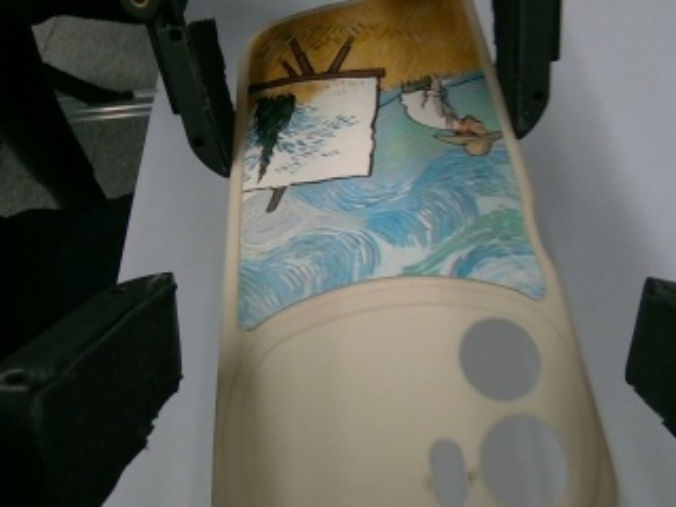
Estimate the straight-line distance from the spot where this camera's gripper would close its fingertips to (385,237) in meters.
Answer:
0.011

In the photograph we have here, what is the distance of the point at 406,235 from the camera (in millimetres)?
116

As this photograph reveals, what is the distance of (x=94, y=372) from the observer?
0.065 meters

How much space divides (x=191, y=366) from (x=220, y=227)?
73 millimetres

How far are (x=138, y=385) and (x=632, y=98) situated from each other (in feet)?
0.940

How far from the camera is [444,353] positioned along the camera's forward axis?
0.342 feet

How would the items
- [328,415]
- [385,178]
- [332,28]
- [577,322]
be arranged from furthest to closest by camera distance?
[577,322] → [332,28] → [385,178] → [328,415]

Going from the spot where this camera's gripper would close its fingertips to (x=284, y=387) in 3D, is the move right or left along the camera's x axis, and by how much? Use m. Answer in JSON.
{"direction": "left", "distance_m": 0.026}

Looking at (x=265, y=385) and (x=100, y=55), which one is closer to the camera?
(x=265, y=385)

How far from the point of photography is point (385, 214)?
11.9 cm

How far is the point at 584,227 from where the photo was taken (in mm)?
219

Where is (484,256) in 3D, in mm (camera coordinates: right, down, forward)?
(36, 1, 112)

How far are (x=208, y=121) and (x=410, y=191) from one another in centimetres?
6.4

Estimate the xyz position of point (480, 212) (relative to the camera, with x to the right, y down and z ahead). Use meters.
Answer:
(0.037, -0.011, 0.117)

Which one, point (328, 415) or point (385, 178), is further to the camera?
point (385, 178)

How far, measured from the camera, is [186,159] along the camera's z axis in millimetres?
266

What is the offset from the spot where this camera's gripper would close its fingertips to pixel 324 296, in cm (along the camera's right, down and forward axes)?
(-1.7, 0.4, 0.0)

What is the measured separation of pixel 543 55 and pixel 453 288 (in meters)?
0.068

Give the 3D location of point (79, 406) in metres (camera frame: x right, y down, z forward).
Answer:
(-0.034, 0.020, 0.062)

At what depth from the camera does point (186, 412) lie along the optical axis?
0.201 m

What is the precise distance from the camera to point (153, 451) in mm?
196

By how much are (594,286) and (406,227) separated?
5.34 inches

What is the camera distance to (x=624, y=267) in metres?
0.208

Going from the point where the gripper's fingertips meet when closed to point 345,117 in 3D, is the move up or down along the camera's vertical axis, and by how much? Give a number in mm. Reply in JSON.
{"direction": "up", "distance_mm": 46}

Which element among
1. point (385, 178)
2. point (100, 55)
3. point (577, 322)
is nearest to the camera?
point (385, 178)

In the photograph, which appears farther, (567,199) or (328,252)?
(567,199)
